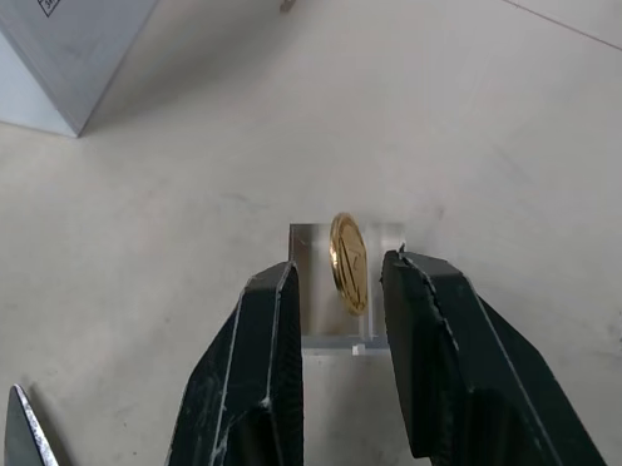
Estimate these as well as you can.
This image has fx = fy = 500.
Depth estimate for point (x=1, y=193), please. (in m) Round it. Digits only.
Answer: 0.14
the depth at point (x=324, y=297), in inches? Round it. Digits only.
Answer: 4
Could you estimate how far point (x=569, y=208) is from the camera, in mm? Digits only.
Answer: 140
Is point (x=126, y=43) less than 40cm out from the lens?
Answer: Yep.
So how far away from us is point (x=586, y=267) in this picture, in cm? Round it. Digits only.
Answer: 13
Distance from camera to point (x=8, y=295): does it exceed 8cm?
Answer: Yep.
